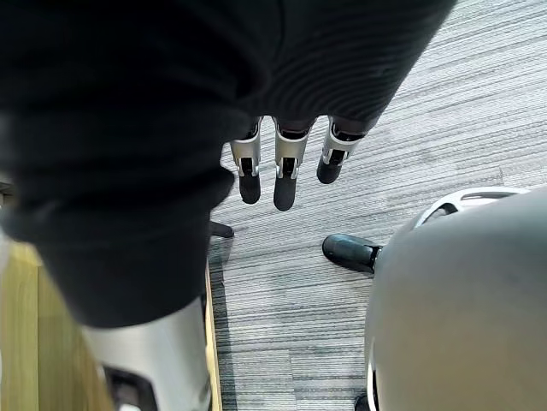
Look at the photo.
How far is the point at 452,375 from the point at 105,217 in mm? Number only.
128
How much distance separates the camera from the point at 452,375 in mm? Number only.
98
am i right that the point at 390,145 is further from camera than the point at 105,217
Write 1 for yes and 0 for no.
1
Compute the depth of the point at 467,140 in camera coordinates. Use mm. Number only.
507
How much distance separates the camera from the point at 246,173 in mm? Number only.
145
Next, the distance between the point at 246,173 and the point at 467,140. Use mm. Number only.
560
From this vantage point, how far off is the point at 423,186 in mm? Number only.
519
